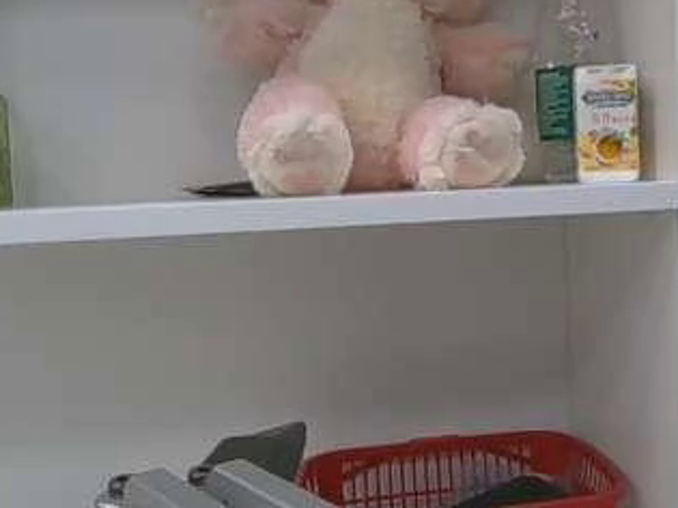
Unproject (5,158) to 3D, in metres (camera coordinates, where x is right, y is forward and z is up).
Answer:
(-0.259, 0.707, 0.076)

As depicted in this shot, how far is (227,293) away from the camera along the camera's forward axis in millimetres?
750

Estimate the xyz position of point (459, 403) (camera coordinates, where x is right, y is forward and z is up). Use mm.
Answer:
(112, 773, -137)

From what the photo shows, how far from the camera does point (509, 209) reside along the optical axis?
458 mm

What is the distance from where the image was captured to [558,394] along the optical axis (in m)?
0.779

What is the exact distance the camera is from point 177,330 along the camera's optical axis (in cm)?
75.1

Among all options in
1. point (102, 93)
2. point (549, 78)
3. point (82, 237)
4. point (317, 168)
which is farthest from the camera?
point (102, 93)

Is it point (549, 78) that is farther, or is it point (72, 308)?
point (72, 308)

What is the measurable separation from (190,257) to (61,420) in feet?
0.571

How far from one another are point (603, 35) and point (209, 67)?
1.075 ft

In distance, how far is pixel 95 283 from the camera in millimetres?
743

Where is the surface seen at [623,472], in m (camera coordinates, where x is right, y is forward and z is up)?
(0.226, 0.651, -0.174)

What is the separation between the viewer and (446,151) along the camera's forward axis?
0.546m

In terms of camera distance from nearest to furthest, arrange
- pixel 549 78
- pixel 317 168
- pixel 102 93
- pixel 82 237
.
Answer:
1. pixel 82 237
2. pixel 317 168
3. pixel 549 78
4. pixel 102 93

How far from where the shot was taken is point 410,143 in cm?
57.9

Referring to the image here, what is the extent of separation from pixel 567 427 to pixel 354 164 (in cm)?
34.9

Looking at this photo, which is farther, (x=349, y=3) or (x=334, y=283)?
(x=334, y=283)

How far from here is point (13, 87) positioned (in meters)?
0.727

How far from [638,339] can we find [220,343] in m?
0.354

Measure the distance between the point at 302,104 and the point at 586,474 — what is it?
410mm

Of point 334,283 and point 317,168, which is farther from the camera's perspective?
point 334,283

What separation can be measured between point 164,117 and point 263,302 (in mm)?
177

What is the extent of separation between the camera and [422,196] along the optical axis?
51.4 cm
